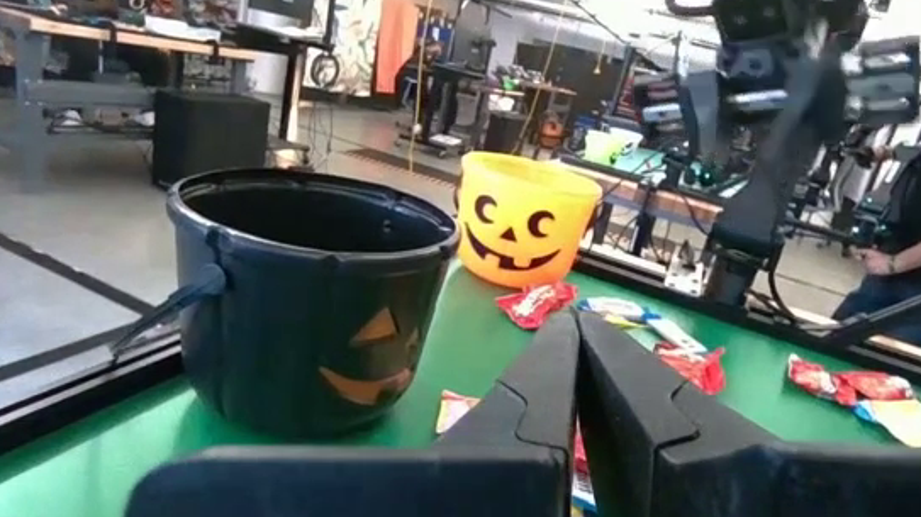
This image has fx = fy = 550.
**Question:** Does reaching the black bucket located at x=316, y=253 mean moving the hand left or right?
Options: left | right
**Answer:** left

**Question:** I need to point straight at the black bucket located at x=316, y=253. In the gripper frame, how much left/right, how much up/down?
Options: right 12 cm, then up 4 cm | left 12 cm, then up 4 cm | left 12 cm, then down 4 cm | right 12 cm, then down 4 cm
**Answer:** left 12 cm, then down 4 cm

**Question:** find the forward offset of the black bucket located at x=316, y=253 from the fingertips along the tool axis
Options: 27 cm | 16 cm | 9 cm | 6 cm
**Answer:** 16 cm

